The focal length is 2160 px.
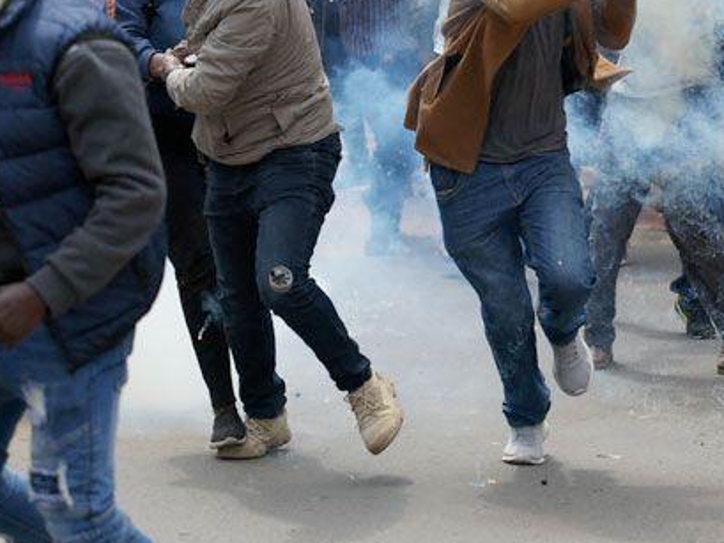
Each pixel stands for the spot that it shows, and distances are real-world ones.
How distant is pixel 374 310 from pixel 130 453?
8.64 ft

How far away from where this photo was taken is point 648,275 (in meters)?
10.1

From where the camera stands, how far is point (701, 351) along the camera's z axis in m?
8.31

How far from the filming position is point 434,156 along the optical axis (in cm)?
629

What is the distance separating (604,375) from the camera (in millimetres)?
7880

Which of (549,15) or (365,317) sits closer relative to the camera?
(549,15)

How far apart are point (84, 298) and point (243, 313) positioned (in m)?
2.55

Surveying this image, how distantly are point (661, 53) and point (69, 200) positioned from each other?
4451 mm

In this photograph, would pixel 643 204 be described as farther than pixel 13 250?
Yes

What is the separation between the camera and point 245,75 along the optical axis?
19.9 ft

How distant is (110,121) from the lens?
3.95 metres

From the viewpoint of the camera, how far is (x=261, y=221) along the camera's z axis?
624 centimetres

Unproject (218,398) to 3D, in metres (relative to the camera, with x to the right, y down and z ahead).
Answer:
(-0.43, 0.39, 6.61)

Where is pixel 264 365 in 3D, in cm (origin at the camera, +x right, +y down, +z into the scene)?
(-29, 28, 652)

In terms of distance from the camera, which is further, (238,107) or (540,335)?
(540,335)

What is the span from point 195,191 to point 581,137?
2728mm

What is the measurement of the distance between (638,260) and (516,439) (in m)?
4.15

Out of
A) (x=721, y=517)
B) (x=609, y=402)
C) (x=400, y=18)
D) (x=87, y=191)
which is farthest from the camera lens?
(x=400, y=18)

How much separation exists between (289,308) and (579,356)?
895 mm

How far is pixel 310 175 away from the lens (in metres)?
6.27

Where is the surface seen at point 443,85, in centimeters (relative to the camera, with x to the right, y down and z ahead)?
(24, -54, 627)

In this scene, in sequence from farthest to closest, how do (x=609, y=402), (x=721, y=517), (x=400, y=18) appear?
(x=400, y=18), (x=609, y=402), (x=721, y=517)

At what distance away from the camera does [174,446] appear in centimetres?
677
